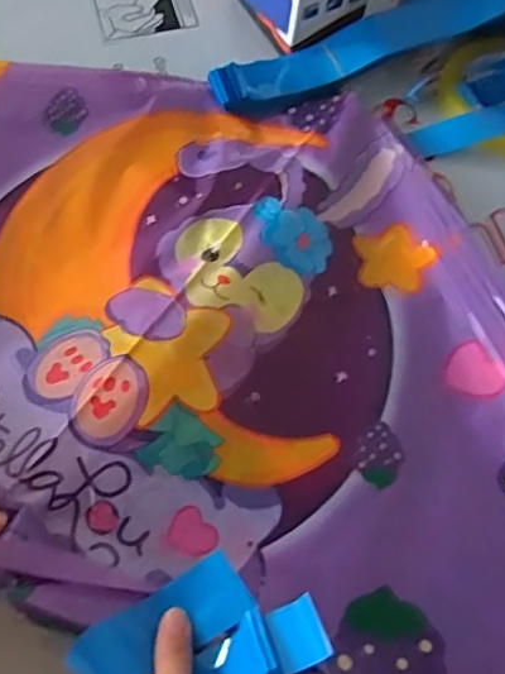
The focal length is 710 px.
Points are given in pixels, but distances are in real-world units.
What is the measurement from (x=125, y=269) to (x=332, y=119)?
0.731 ft

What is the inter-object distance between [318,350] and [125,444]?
157mm

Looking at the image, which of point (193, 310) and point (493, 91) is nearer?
point (193, 310)

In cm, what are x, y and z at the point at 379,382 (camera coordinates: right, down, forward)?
(8.9, 3.2, 52.5)

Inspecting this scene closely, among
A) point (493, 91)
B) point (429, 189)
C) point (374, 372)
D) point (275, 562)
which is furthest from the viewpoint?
point (493, 91)

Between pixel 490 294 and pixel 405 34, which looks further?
pixel 405 34

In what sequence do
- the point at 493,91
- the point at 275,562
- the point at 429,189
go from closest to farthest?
the point at 275,562, the point at 429,189, the point at 493,91

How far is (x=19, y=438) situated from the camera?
1.508 ft

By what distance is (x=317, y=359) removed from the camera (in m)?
0.524

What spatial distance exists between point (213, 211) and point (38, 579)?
0.300m

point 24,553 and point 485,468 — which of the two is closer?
point 24,553

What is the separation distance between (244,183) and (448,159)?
183mm

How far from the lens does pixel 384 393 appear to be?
1.707 ft

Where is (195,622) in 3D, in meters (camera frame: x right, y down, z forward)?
(-0.033, 0.159, 0.397)

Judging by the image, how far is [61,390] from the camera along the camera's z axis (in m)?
0.481

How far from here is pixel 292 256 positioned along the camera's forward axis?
54.2 centimetres

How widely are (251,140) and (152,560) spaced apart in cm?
34.7

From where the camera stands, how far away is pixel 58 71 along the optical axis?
0.600 meters

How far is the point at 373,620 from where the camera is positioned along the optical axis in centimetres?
45.7

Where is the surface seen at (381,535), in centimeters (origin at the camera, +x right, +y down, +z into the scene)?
(8.3, 12.9, 47.9)

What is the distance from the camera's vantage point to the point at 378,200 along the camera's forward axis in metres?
0.580

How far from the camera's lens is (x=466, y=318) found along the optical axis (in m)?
0.544

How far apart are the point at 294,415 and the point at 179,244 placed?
0.510ft
